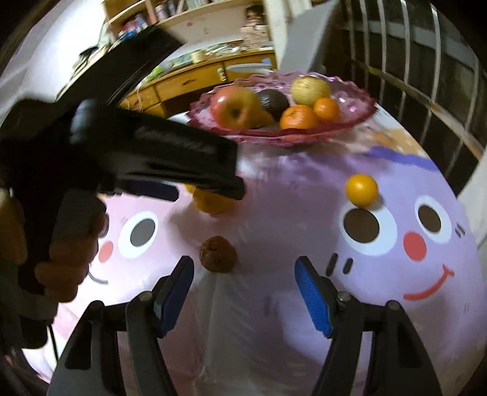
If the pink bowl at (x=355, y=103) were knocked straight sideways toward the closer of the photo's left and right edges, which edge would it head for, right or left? Right.
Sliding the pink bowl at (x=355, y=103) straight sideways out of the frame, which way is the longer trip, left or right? Left.
